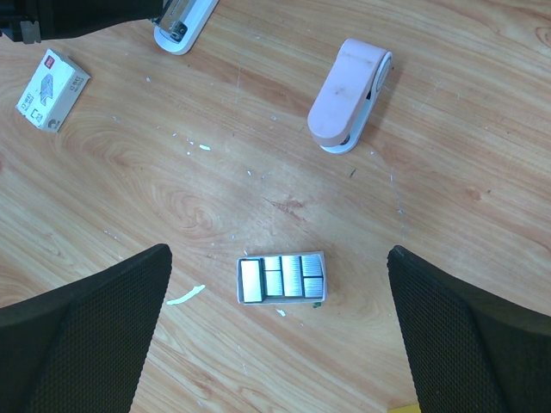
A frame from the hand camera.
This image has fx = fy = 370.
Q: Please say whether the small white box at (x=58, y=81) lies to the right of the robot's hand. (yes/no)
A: No
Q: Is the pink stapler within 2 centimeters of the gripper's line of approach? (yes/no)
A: No
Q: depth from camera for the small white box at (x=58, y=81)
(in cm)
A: It's roughly 27.4 centimeters from the lens.
